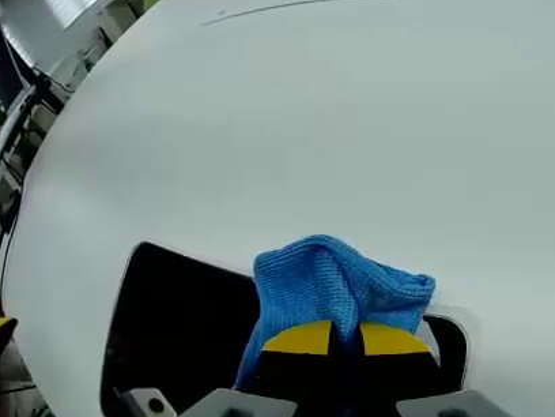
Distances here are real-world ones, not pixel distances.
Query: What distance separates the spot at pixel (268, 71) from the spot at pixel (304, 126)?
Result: Roughly 3.4 inches
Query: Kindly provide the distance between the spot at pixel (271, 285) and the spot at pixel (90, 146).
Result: Roughly 13.9 inches
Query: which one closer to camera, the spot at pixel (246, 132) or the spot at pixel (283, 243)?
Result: The spot at pixel (283, 243)
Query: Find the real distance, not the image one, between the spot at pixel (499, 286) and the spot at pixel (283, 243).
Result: Roughly 4.8 inches
